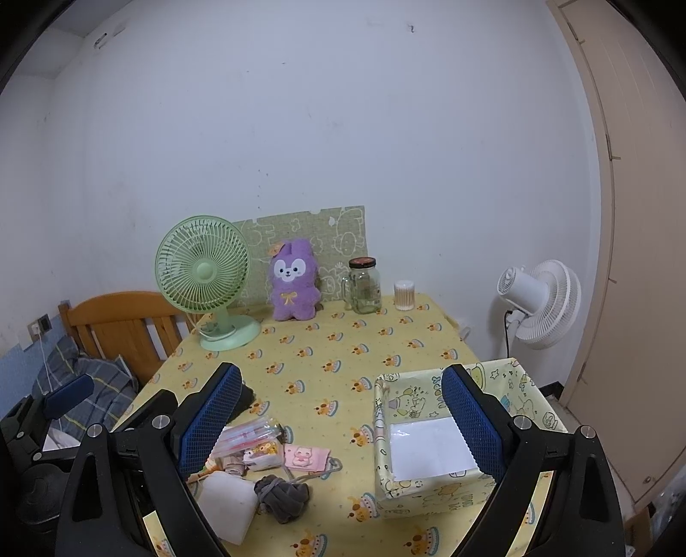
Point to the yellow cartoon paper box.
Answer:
[454, 432]

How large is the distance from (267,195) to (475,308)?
76.5 centimetres

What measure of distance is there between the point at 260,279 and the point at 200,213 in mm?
287

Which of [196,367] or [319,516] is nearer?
[319,516]

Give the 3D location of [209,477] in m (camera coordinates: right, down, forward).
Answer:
(-0.163, 0.227, 0.237)

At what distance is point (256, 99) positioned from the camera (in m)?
0.58

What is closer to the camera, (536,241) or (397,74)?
(397,74)

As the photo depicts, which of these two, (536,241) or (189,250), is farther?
(536,241)

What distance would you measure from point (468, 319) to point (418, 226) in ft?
1.24

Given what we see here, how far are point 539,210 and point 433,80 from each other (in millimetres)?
567

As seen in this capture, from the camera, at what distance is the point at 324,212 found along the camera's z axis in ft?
2.37

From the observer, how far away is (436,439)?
292 mm

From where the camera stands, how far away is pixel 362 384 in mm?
438

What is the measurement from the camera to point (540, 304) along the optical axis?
0.61 m

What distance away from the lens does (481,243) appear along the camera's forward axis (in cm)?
75.6

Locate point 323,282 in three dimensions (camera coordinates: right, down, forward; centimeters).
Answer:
(-5.2, -3.5, 79.2)

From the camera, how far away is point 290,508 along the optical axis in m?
0.20

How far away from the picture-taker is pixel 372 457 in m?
0.29
